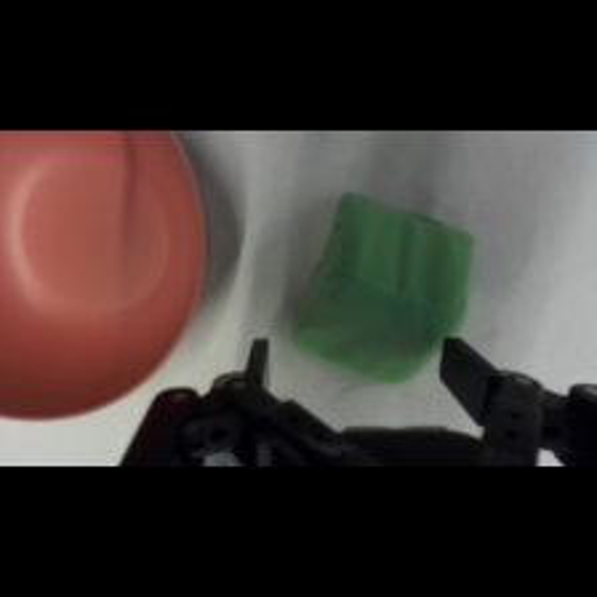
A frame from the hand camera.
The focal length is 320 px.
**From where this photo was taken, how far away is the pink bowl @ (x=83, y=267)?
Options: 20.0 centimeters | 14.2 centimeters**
20.0 centimeters

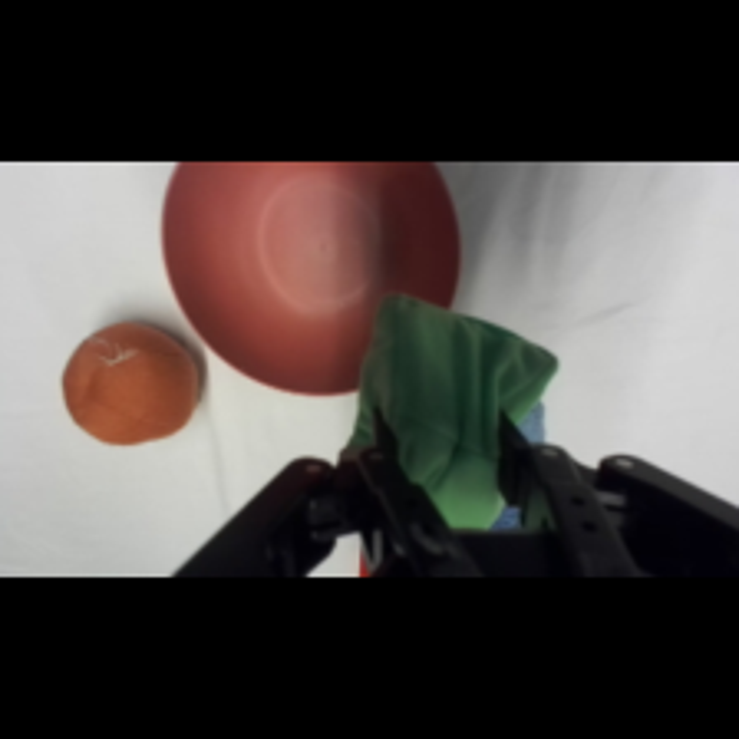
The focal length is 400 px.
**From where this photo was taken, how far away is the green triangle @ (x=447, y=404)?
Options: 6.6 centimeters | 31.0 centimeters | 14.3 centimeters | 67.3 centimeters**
14.3 centimeters

